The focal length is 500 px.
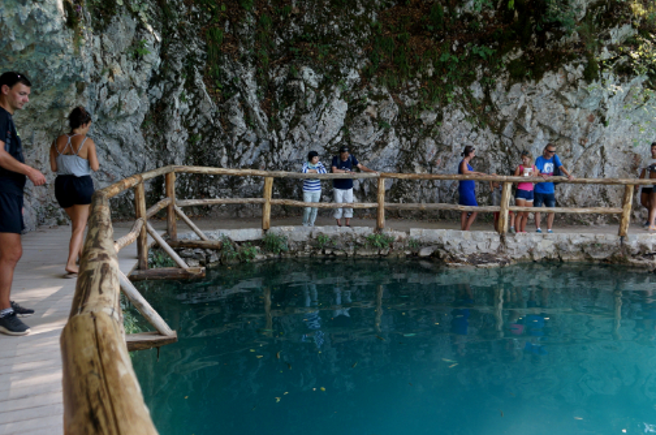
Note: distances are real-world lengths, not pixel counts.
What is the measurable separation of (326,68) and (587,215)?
6.75m

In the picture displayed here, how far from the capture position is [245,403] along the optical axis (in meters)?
4.18

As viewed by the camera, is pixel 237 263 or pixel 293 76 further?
pixel 293 76

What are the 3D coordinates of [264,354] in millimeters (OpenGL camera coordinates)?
(-647, -1412, -5105)

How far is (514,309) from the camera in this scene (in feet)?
22.0

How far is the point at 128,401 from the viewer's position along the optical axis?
109 cm

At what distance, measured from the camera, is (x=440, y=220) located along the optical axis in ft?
36.8

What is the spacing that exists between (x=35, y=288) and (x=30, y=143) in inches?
177

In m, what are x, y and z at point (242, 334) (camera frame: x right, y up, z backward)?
(-0.96, -1.32, -5.62)

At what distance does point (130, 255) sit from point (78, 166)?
1908 mm

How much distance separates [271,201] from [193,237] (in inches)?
62.8

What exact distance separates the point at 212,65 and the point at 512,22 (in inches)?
278

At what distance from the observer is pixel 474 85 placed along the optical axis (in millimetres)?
11868

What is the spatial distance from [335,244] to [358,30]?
228 inches

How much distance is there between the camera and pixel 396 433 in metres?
3.86

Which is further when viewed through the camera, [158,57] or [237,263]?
[158,57]

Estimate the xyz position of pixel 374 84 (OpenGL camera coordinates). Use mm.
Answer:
(1085, 3119, -11785)

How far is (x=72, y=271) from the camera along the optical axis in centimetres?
485

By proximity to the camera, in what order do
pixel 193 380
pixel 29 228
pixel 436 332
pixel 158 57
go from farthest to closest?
pixel 158 57 > pixel 29 228 > pixel 436 332 > pixel 193 380

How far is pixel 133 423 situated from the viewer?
1.02 m

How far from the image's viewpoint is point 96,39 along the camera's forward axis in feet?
28.3

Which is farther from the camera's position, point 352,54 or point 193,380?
point 352,54

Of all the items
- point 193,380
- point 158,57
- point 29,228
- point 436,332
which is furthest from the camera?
point 158,57
